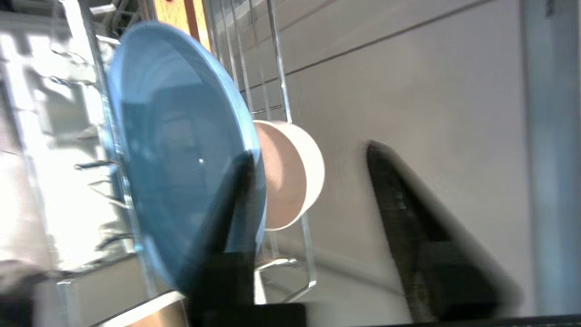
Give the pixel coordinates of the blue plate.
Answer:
[181,154]

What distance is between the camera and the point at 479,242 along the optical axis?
0.967ft
